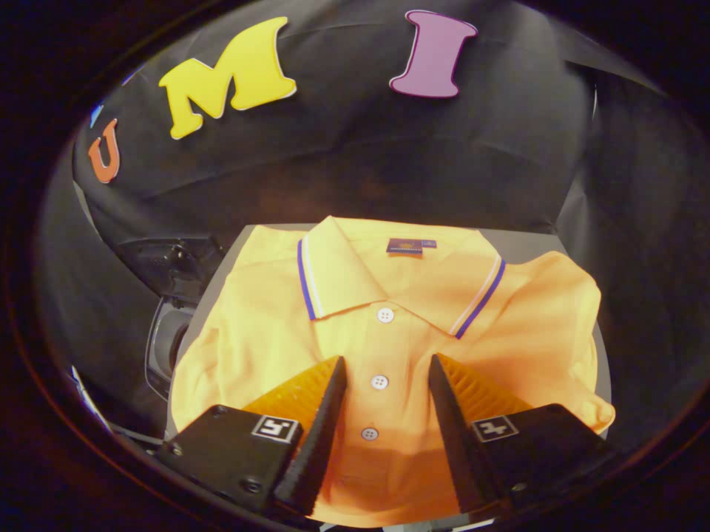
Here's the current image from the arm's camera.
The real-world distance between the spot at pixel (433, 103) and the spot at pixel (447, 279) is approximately 415 millimetres.
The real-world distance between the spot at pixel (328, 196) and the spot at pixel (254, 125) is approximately 300 millimetres.
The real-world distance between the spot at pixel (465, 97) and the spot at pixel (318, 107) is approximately 282 millimetres.
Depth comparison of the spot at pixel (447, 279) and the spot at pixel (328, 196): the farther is the spot at pixel (328, 196).
